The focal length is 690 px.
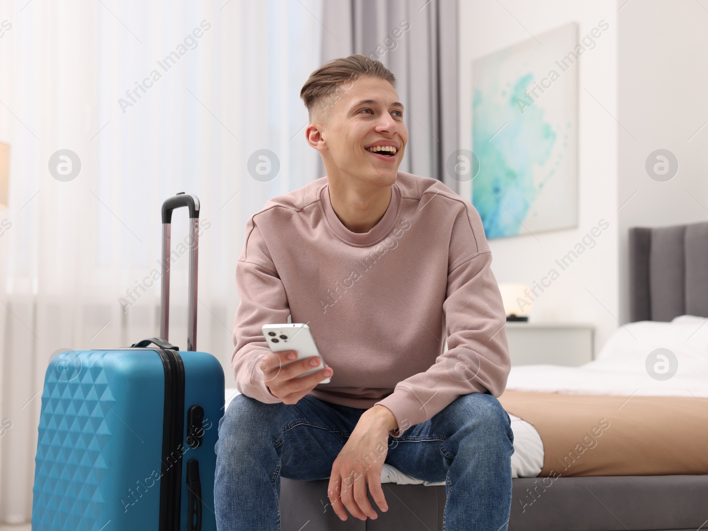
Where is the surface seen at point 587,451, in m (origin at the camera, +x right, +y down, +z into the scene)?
(0.52, 0.41, 1.53)

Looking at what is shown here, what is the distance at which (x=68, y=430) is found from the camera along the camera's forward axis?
56.2 inches

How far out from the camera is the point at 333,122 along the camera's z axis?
1.44 meters

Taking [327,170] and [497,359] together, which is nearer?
[497,359]

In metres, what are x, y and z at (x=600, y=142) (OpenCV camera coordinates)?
(1.18, -0.59, 3.29)

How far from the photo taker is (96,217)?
10.2 ft

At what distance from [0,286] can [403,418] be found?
2.33 metres

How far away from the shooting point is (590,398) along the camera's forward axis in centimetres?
197

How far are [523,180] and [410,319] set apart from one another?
8.19 ft

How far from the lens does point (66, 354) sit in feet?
5.05

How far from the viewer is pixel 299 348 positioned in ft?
3.35

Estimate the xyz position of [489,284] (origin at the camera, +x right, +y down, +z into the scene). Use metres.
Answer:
(0.26, 0.04, 1.30)

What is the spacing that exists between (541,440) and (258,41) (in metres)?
2.71

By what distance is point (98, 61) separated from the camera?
3.14 m

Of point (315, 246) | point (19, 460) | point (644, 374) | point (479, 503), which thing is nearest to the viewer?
point (479, 503)

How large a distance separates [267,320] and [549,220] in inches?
98.7

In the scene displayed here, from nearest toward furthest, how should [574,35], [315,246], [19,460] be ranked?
[315,246], [19,460], [574,35]

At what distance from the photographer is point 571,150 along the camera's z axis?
3421mm

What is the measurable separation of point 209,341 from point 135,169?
89 centimetres

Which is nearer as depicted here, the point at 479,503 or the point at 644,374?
the point at 479,503

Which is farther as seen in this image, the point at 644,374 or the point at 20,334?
the point at 20,334

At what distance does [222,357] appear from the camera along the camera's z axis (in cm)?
341

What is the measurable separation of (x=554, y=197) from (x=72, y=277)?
7.60 ft
